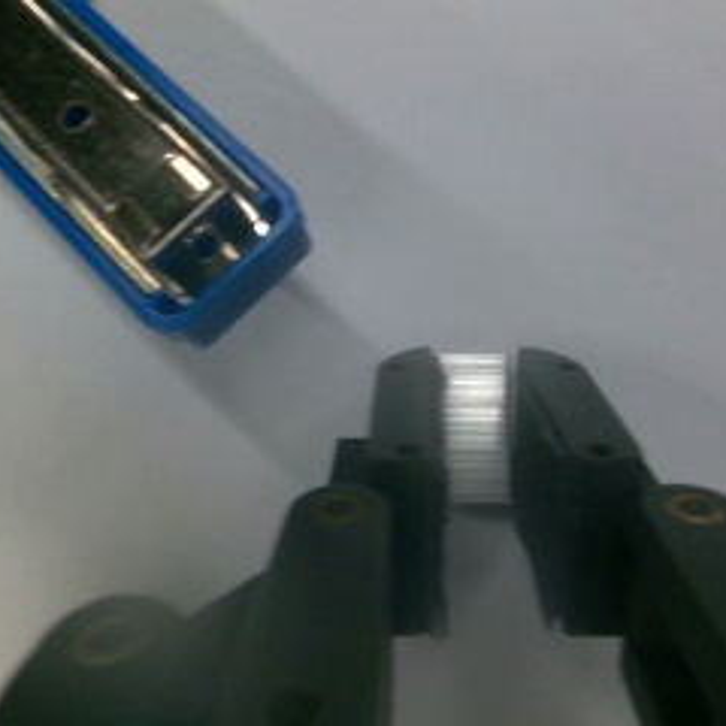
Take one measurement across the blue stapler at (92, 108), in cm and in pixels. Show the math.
True size: about 2.4 cm
Edges: (17, 184), (143, 57)
Apparent size = sqrt((143 - 17)^2 + (184 - 57)^2) = 179 px
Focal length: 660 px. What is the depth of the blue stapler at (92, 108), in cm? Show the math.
Depth = focal length * true size / apparent size = 660 * 2.4 / 179 = 8.8 cm
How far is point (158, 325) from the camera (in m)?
0.082
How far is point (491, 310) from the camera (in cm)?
11.7
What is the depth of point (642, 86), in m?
0.124
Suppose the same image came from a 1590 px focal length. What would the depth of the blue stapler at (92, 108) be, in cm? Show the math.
Depth = focal length * true size / apparent size = 1590 * 2.4 / 179 = 21.3 cm
